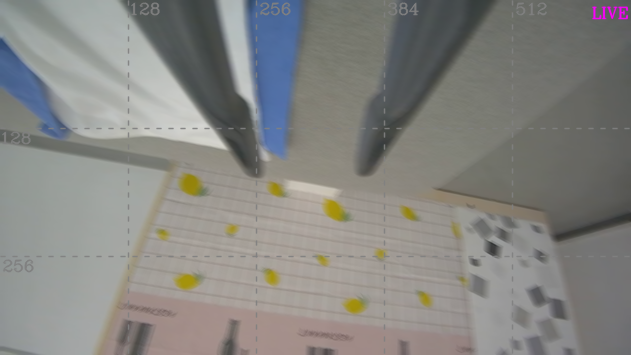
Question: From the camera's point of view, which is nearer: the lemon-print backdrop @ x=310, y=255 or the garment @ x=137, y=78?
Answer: The garment, by the look of it.

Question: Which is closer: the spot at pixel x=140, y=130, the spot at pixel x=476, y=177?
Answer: Looks like the spot at pixel x=140, y=130.

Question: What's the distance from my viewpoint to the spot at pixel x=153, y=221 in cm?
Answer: Maybe 87 cm.

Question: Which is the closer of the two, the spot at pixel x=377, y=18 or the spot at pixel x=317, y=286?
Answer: the spot at pixel x=377, y=18

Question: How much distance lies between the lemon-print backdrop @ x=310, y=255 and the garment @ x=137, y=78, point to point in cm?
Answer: Around 77 cm.

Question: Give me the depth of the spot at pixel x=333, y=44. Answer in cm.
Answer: Its depth is about 24 cm.

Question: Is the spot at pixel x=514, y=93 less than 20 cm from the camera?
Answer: no

